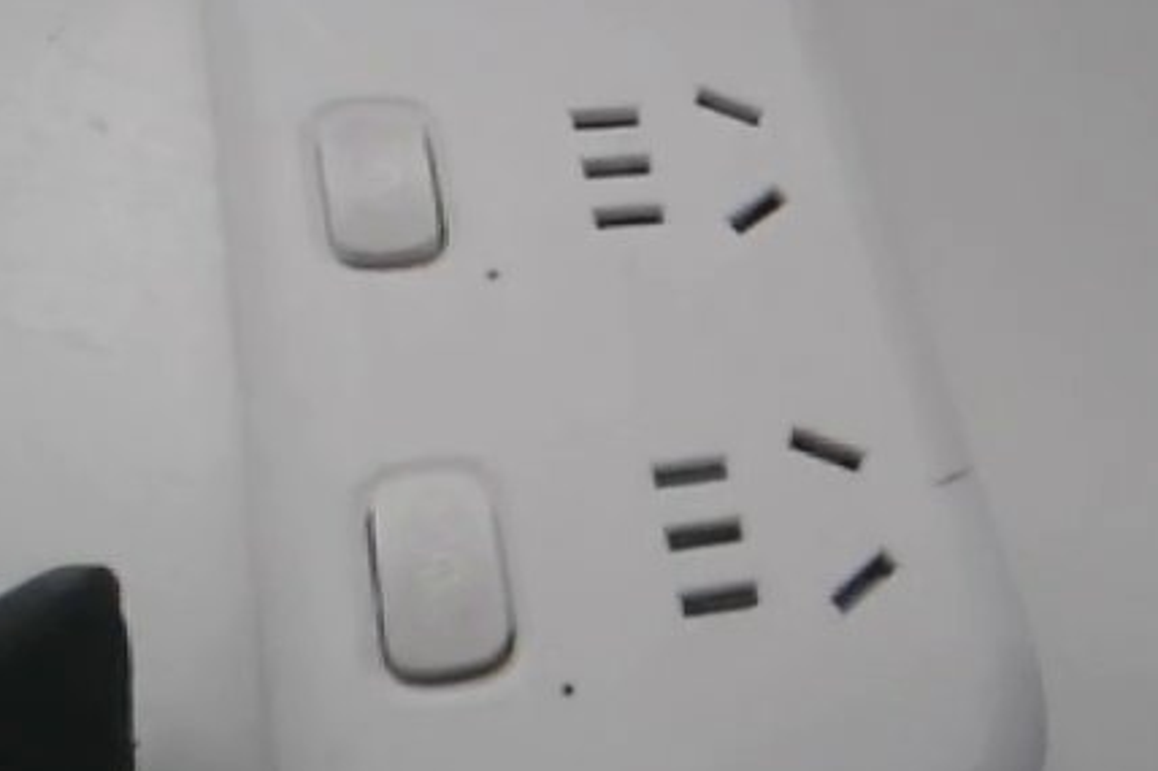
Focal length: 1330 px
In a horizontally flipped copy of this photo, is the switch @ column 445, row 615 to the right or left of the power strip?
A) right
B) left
A) right
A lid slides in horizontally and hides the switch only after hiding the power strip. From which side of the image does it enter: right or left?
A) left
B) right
B) right
